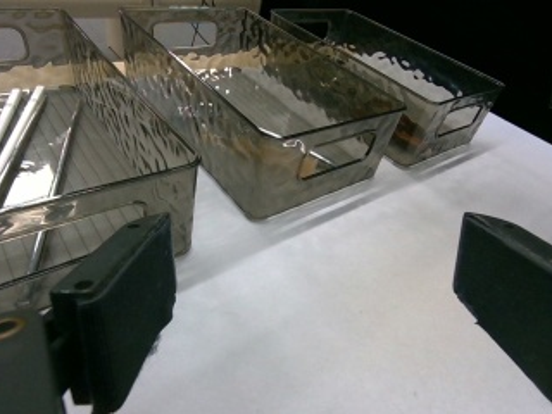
* **depth margin the surface at (x=61, y=81) over the surface at (x=214, y=152):** 7.7 cm.
* **line length the chopsticks at (x=7, y=156) to the surface at (x=214, y=152):** 15.4 cm.
* **depth of the chopsticks at (x=7, y=156):** 28.5 cm.
* **farther from viewpoint the surface at (x=409, y=30) vs the surface at (x=370, y=385):** The surface at (x=409, y=30).
* **the surface at (x=418, y=373) distance from viewpoint:** 21.9 cm.
* **the surface at (x=394, y=171) depth from viewpoint:** 38.3 cm.
* **viewer distance to the surface at (x=199, y=25):** 43.6 cm.
